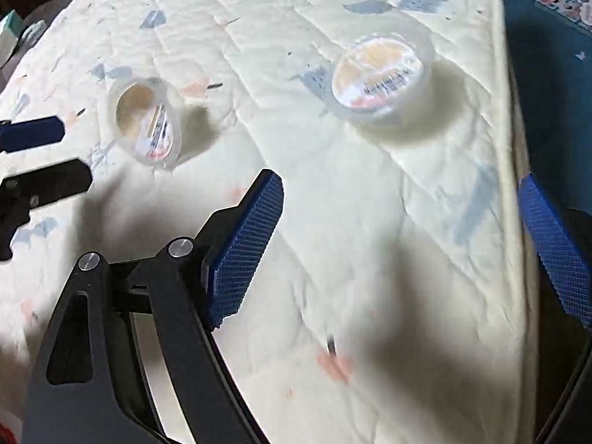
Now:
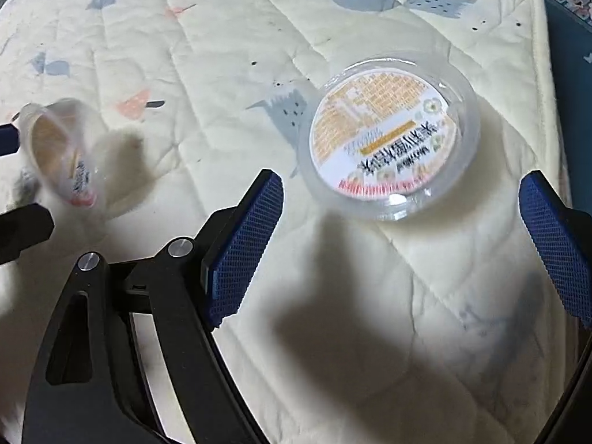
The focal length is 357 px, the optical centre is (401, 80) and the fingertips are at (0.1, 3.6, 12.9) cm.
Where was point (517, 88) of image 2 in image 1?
[477, 53]
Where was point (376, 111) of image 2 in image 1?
[373, 65]
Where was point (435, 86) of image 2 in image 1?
[411, 47]
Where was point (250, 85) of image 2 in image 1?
[287, 66]
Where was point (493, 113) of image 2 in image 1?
[458, 70]
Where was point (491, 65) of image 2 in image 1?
[459, 40]
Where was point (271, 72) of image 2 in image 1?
[302, 58]
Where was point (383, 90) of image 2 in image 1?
[378, 53]
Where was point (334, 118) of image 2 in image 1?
[346, 69]
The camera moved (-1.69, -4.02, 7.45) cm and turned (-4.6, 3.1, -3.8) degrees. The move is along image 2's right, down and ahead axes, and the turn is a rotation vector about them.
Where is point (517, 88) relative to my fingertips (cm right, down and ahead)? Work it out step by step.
Same point in image 1: (477, 53)
Lens distortion: small
Corrected for the turn = (477, 53) rotated by (4.6, -3.1, 3.8) degrees = (460, 29)
Shift in y = 29 - 88 = -59 px
Pixels from centre = 29 - 80 = -51 px
Depth = (focal length × move down - pixels from centre × move ahead) / shift = (357 × (-4.02) - (-51) × 7.45) / (-59) = (-1435.14 - (-379.95)) / (-59) = -1055.19 / (-59) = 17.9 cm
Right of the camera ≈ 6.1 cm
Down from the camera ≈ 0.4 cm
Offset = (right, down, depth) - fingertips = (6.1, 0.4, 17.9) - (0.1, 3.6, 12.9) = (6.0, -3.2, 5.0) cm
Between the fingers? no
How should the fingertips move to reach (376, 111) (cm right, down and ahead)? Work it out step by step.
Same point in image 1: (373, 65)
Lens distortion: small
Corrected for the turn = (373, 65) rotated by (4.6, -3.1, 3.8) degrees = (355, 33)
Shift in y = 33 - 111 = -78 px
Pixels from centre = 33 - 80 = -47 px
Depth = (focal length × move down - pixels from centre × move ahead) / shift = (357 × (-4.02) - (-47) × 7.45) / (-78) = (-1435.14 - (-350.15)) / (-78) = -1084.99 / (-78) = 13.9 cm
Right of the camera = (x - centre x) × depth / focal length = (376 - 401) × 13.9 / 357 = -1.0 cm
Down from the camera = (y - centre y) × depth / focal length = (111 - 80) × 13.9 / 357 = 1.2 cm
Offset = (right, down, depth) - fingertips = (-1.0, 1.2, 13.9) - (0.1, 3.6, 12.9) = (-1.1, -2.4, 1.0) cm
Between the fingers? no
